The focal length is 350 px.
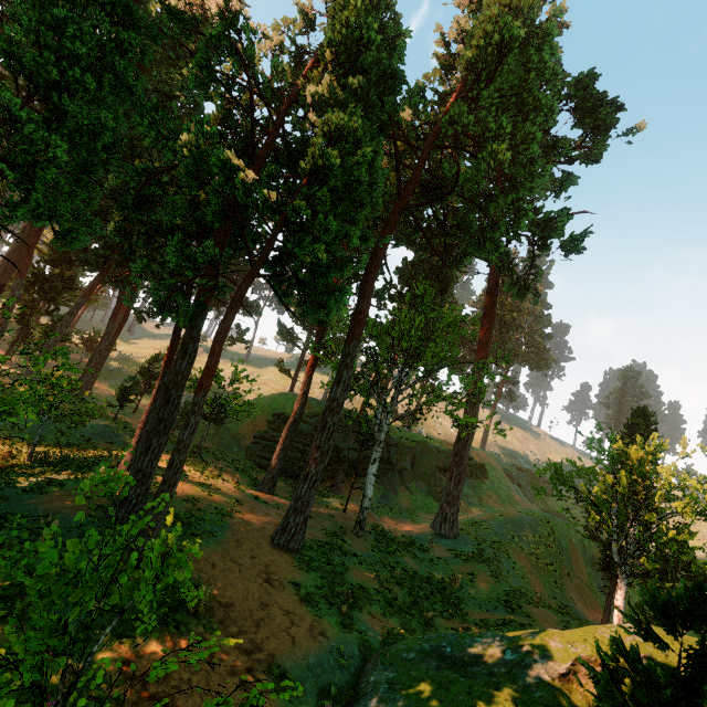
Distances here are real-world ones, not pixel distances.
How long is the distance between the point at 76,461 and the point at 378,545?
18.0m

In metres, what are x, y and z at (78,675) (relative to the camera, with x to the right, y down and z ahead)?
(-2.82, 3.31, 3.63)

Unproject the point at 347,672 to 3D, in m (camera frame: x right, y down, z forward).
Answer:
(-0.18, 9.44, 10.47)

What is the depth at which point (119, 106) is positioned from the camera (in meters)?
17.1

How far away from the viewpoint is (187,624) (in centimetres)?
992

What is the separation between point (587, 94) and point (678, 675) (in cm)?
3238

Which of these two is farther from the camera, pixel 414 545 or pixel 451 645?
pixel 414 545

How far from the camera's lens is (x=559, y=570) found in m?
28.9

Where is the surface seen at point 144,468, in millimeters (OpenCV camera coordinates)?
(-8735, 4817, 14750)

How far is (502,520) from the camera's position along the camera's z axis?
3222 centimetres

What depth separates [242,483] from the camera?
2533 centimetres

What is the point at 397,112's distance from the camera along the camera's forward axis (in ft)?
71.5

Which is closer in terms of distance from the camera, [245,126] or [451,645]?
[451,645]

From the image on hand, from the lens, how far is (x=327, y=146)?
17.6 m

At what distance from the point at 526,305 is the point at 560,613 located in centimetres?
5292

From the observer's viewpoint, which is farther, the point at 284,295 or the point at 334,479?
the point at 334,479

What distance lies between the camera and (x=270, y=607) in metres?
12.0

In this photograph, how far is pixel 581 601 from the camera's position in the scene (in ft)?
93.2

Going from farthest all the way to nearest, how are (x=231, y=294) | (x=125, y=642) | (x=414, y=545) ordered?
(x=231, y=294)
(x=414, y=545)
(x=125, y=642)

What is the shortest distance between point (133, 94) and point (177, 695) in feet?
72.8

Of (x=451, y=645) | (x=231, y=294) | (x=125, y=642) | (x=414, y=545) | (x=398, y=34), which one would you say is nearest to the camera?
(x=125, y=642)

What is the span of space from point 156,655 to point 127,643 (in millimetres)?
760

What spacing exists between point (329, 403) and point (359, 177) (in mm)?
10560
